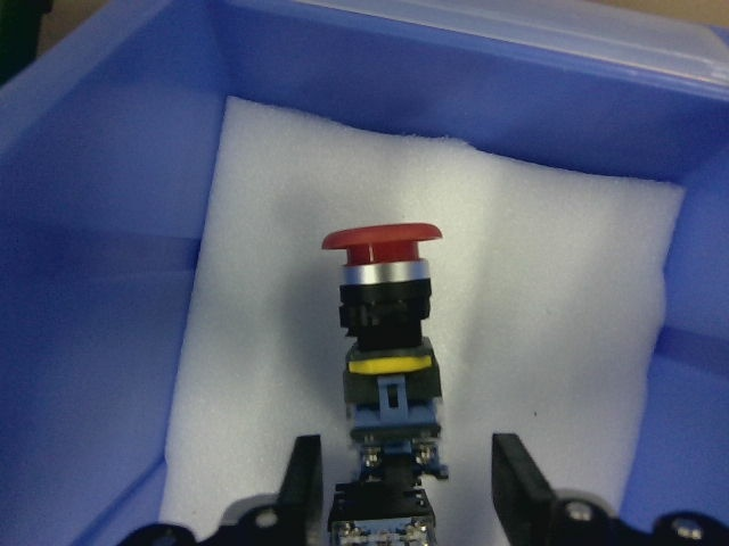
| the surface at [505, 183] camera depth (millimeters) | 206 |
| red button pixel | [382, 298] |
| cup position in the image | not in view |
